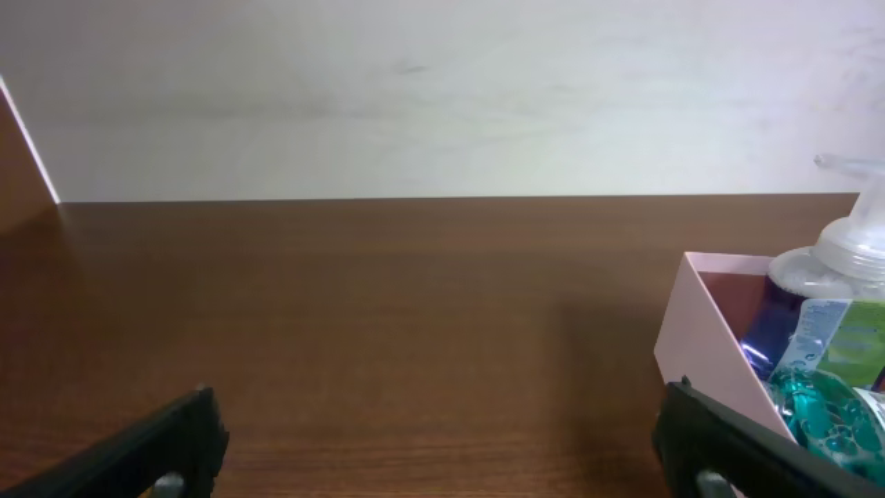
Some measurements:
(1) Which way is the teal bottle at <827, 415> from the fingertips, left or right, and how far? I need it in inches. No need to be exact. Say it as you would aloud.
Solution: right by nine inches
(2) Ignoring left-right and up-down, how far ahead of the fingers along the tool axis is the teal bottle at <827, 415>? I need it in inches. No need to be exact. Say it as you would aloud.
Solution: five inches
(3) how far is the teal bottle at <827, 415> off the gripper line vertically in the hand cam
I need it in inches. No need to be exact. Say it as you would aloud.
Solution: down by five inches
